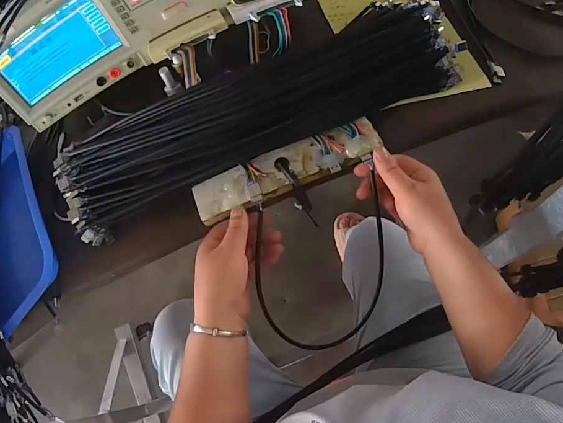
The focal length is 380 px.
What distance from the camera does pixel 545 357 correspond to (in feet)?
0.997

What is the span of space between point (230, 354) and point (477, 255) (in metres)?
0.277

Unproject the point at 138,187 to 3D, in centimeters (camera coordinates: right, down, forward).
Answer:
(-17.2, -3.2, 44.2)

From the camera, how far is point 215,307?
0.366m

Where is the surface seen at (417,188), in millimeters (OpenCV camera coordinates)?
(139, -27, 375)

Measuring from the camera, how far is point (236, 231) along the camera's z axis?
0.406 m

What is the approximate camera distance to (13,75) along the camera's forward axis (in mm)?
383

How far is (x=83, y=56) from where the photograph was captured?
412mm

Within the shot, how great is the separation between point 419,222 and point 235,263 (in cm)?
19.6

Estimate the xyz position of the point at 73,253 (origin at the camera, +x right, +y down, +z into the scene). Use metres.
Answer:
(-0.290, 0.051, 0.476)

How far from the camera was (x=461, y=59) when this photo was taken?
1.453 ft

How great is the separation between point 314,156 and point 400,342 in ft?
0.999

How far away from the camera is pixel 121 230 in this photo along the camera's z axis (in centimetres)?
46.3

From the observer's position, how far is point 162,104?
0.418 meters

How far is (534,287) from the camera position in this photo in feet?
1.589
